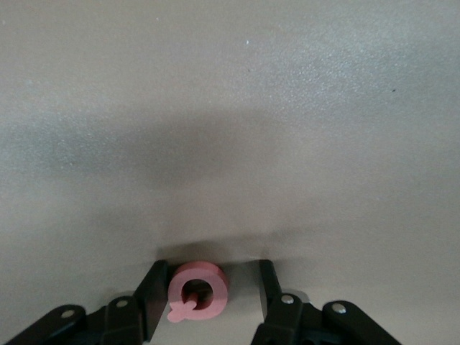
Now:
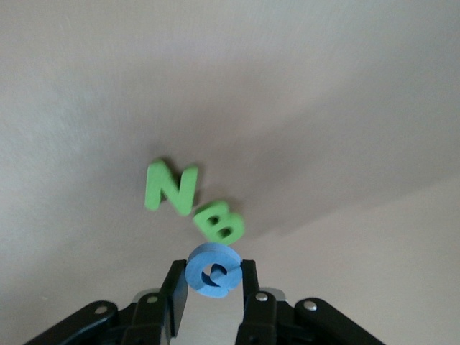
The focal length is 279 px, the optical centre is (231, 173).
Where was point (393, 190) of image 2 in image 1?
out of view
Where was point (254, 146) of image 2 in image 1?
[212, 322]
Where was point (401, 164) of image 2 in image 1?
out of view
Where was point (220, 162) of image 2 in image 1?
[172, 326]
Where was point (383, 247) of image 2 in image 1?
out of view
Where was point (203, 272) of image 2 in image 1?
moved
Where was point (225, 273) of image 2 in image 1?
moved
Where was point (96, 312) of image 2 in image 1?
on the gripper
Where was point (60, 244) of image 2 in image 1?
out of view
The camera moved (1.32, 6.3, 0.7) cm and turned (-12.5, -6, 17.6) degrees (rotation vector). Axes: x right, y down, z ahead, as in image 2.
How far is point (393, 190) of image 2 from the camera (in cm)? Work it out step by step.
Match in image 1: out of view, so can't triangulate
Depth ≈ 17.9 cm
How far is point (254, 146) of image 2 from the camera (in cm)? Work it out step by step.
Match in image 1: (212, 322)
Lens distortion: small
With the camera's turn undone = (212, 322) rotated by (12.5, 6, -17.6) degrees = (275, 247)
Disparity in y = 247 - 146 = 101 px
Pixels from centre = 247 - 173 = 74 px
Depth = (focal length * move down - pixels from centre * move ahead) / disparity = (279 * 6.3 - 74 * 0.7) / 101 = (1757.7 - 51.8) / 101 = 1705.9 / 101 = 16.9 cm
